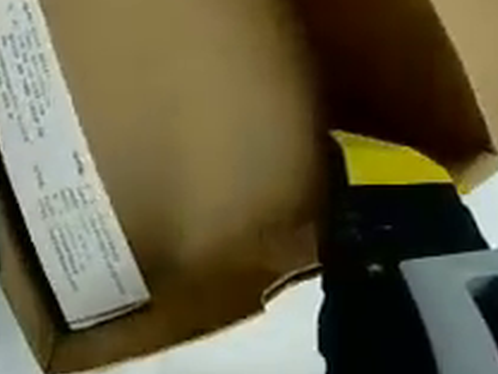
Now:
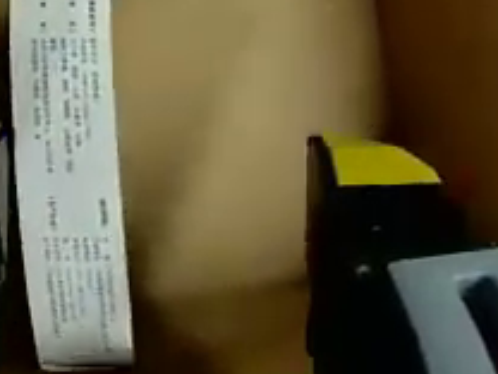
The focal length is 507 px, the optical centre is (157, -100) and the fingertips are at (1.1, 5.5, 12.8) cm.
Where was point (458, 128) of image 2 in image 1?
[383, 59]
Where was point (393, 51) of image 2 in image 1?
[303, 0]
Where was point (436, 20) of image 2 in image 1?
out of view
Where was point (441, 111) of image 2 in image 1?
[363, 47]
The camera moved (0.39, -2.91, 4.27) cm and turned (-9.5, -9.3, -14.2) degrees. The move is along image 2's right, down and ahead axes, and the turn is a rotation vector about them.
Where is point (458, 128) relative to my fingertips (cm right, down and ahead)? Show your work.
Match in image 1: (383, 59)
Lens distortion: too large to triangulate
Estimated depth ≈ 13.4 cm
Right of the camera ≈ 9.9 cm
Down from the camera ≈ 7.5 cm
Offset = (right, down, depth) - fingertips = (9.9, 7.5, 13.4) - (1.1, 5.5, 12.8) = (8.8, 2.0, 0.6) cm
Is that point where the fingertips would close? no
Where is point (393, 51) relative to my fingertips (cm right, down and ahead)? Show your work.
Match in image 1: (303, 0)
Lens distortion: too large to triangulate
Estimated depth ≈ 18.0 cm
Right of the camera ≈ 9.4 cm
Down from the camera ≈ 6.0 cm
Offset = (right, down, depth) - fingertips = (9.4, 6.0, 18.0) - (1.1, 5.5, 12.8) = (8.3, 0.5, 5.2) cm
Is that point where the fingertips would close? no
